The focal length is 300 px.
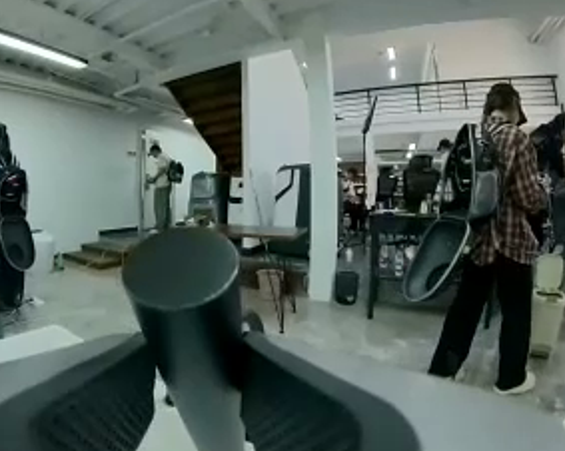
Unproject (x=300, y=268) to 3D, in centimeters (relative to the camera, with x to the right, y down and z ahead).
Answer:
(19.1, 44.6, 319.9)

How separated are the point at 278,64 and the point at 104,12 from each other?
8.211 ft

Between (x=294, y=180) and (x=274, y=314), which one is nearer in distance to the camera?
(x=274, y=314)

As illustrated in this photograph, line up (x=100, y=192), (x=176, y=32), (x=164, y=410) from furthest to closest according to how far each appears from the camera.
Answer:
(x=100, y=192) > (x=176, y=32) > (x=164, y=410)

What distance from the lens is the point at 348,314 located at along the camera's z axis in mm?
2680

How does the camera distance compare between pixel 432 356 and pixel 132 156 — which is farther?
pixel 132 156

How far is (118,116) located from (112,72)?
139.9 centimetres

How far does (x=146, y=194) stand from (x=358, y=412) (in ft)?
20.023

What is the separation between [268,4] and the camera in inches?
100.95

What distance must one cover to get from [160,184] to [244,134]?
2.622 m

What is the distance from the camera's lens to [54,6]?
1.924 metres

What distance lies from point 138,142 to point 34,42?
3216 millimetres

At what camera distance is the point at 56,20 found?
2012 mm

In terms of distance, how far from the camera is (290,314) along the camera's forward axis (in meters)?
2.623

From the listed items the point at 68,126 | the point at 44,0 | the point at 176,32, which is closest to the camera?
the point at 44,0

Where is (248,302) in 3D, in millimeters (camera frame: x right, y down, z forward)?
(-302, 724, 2818)

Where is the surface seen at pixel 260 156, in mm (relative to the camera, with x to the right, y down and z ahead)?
(-245, -811, 3511)

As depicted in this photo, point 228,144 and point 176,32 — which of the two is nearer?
point 176,32

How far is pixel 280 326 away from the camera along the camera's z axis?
2.300 meters

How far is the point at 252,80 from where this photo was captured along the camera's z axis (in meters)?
3.358

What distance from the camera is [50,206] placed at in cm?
371.0

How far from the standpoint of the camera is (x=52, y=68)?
3.172 metres

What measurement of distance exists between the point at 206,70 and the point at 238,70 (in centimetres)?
49.3
